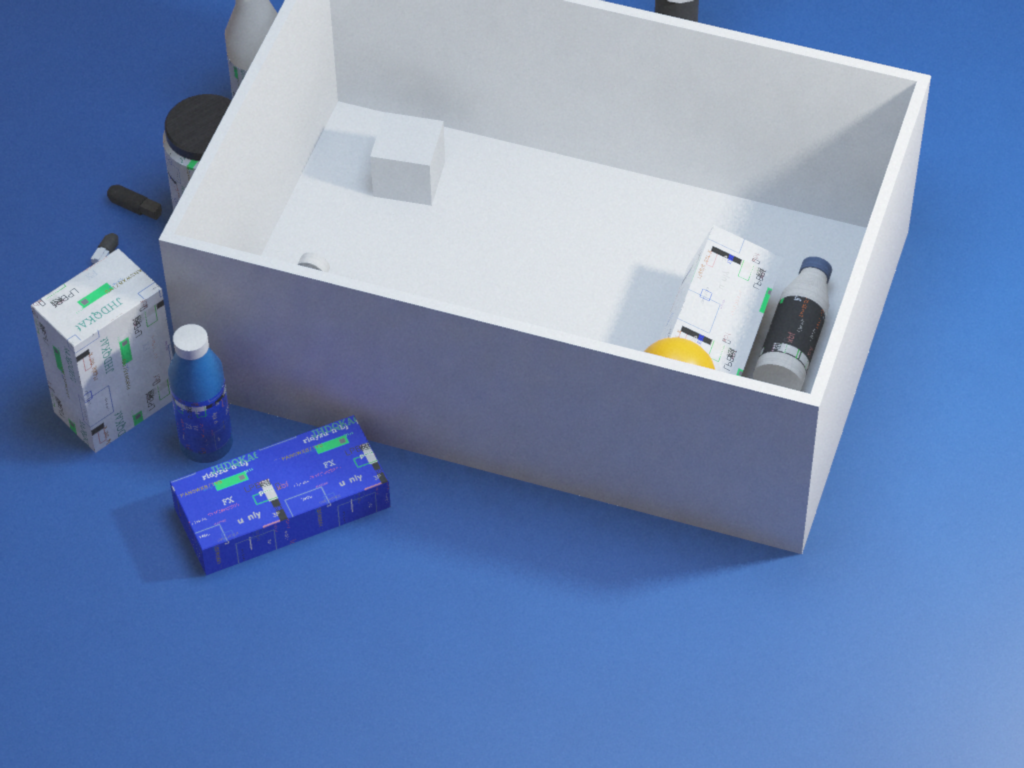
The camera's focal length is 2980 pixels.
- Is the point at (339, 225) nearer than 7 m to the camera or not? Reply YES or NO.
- YES.
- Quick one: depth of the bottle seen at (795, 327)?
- Approx. 2.78 m.
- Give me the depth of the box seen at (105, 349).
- Approx. 2.67 m.
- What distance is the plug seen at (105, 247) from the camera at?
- Approx. 2.89 m.
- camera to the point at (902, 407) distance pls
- Approx. 2.78 m.
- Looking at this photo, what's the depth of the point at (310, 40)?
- Approx. 2.88 m.
